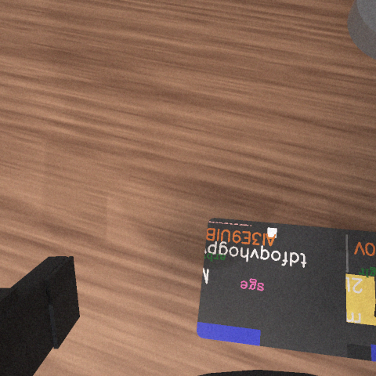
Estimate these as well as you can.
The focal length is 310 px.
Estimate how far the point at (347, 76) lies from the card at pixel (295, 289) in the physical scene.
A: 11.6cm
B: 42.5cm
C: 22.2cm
A
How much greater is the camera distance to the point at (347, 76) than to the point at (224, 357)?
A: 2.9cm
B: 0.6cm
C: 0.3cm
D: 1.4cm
A
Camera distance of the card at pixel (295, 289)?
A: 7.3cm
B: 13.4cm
B
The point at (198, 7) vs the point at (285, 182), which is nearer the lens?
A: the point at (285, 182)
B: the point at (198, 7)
A
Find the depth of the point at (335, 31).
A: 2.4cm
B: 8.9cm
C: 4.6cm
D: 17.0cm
D
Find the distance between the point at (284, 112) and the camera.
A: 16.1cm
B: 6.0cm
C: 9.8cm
A
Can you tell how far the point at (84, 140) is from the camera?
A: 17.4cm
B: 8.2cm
A
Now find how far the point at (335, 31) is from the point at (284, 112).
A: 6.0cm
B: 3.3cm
A
